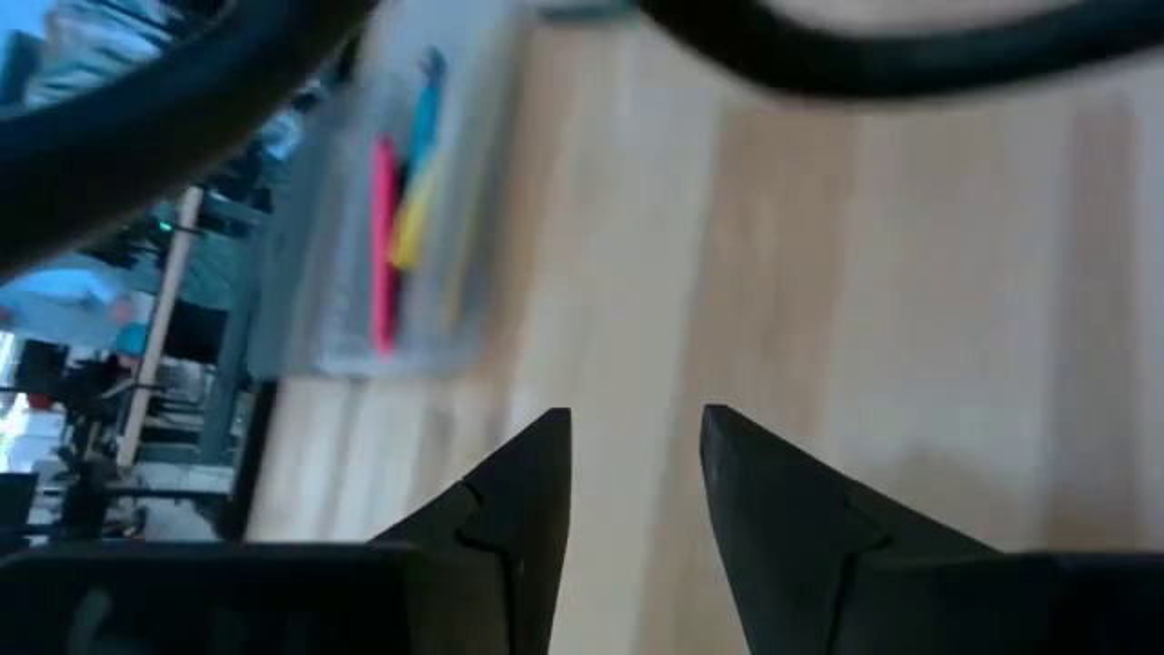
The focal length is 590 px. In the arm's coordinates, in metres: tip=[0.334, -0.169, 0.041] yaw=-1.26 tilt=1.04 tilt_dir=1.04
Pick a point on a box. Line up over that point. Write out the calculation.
Box: at (311, 273)
Where the gripper would land: (792, 462)
Offset right in the picture ≈ -0.386 m
Offset up in the picture ≈ 0.187 m
Picture right, in the arm's axes = (cos(yaw), sin(yaw)) = (cos(-1.26), sin(-1.26)) = (0.306, -0.952)
Picture up, in the arm's axes = (-sin(yaw), cos(yaw)) = (0.952, 0.306)
Move = offset right · picture right + offset up · picture up = -0.386 · (0.306, -0.952) + 0.187 · (0.952, 0.306) = (0.060, 0.425) m
New position = tip + move = (0.334, -0.169) + (0.060, 0.425) = (0.394, 0.256) m
Length of the move = √(0.060² + 0.425²) = 0.429 m
Lined up before the move (within 0.02 m)? 0.429 ≥ 0.02, so no
